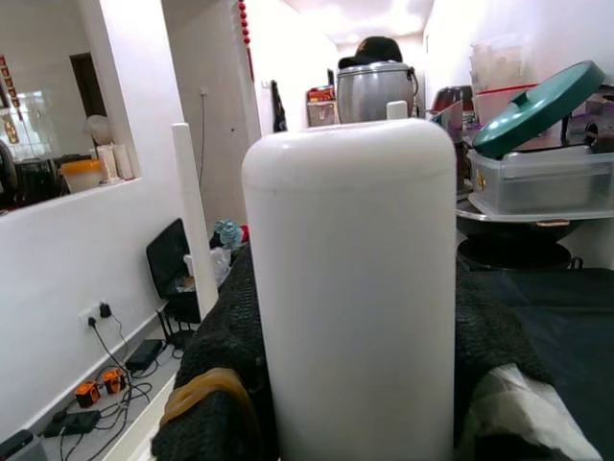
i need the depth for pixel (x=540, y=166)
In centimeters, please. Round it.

Roughly 84 cm.

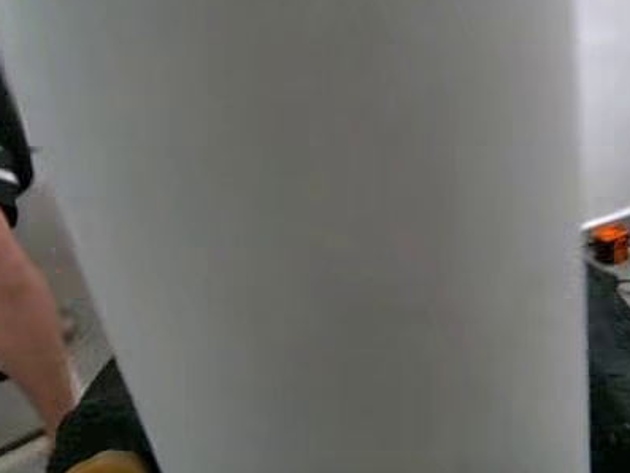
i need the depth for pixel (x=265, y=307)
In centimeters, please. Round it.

Roughly 5 cm.

